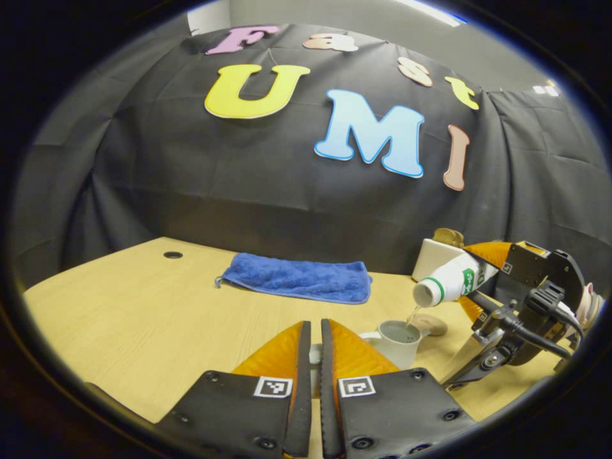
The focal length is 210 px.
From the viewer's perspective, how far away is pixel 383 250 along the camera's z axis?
68.4cm

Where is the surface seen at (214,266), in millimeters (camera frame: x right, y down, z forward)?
(-242, 109, 497)

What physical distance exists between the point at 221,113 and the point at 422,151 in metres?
0.741

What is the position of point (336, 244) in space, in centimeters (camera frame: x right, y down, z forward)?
(10.1, 5.6, 67.2)

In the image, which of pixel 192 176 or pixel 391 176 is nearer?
pixel 192 176

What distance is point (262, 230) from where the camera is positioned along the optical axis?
64.8cm

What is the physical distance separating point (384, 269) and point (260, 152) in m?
0.626

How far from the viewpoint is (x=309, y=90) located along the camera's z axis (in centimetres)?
58.8

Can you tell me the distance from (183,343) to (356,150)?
0.719 m

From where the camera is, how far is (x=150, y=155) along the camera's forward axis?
20.90 inches

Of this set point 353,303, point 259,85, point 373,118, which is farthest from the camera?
point 373,118

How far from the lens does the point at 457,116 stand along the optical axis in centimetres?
63.5

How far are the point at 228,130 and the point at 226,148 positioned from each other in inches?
2.98

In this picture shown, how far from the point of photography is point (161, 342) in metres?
0.172

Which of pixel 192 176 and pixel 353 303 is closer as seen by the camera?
pixel 353 303

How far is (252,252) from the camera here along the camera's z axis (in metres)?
0.663

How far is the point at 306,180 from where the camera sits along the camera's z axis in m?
0.629

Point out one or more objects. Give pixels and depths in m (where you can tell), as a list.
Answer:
- white box [433,258]: 0.589 m
- blue towel [295,281]: 0.450 m
- table [127,319]
- bottle [453,282]
- open teapot [398,341]
